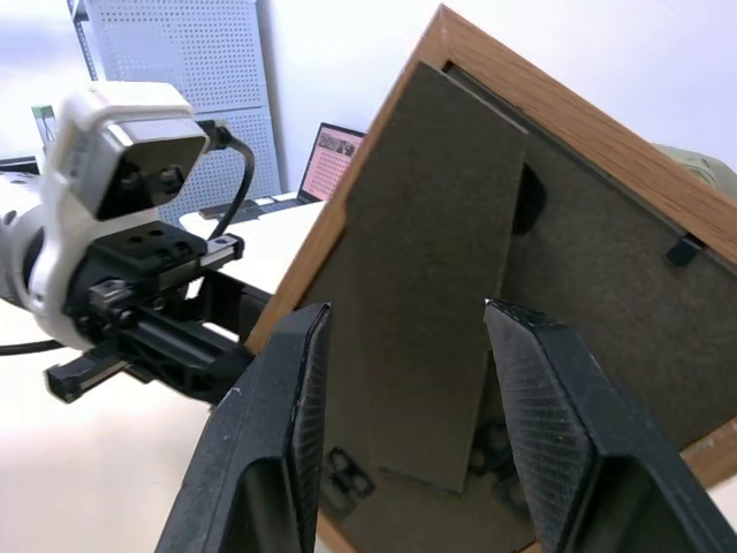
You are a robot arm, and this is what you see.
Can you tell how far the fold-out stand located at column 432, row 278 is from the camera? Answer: 13.5 cm
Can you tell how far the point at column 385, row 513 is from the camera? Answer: 17.3 cm
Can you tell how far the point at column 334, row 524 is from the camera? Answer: 18.9 cm
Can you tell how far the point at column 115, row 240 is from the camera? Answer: 17.6 cm
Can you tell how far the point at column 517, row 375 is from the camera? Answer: 8.3 cm
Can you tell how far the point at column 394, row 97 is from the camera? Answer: 13.0 cm
